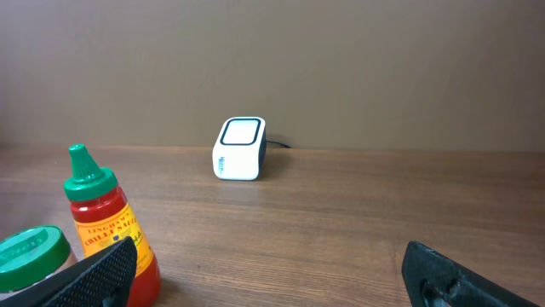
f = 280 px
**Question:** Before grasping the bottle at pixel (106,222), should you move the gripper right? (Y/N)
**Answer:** N

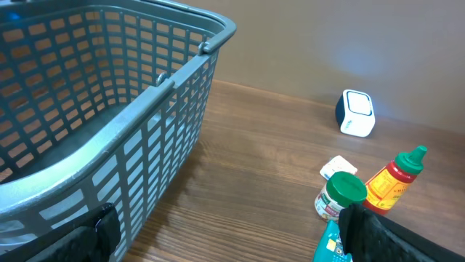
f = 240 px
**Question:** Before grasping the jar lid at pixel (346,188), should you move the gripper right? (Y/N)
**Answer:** Y

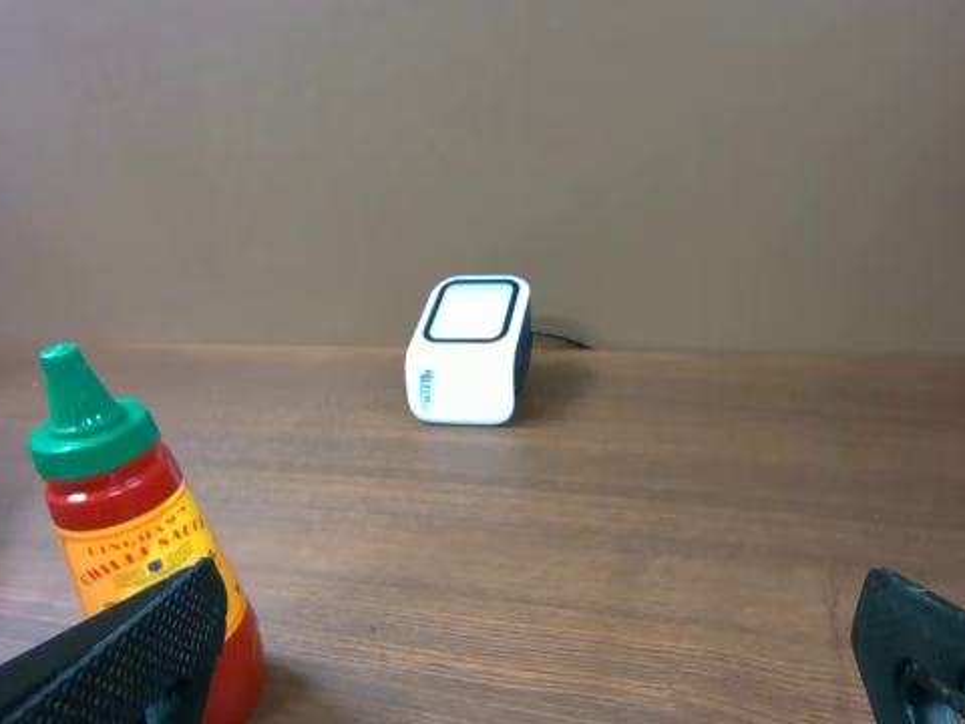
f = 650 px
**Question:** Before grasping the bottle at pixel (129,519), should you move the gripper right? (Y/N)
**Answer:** N

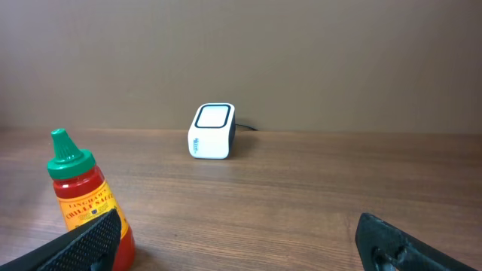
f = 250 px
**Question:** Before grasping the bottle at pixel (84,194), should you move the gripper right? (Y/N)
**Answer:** N

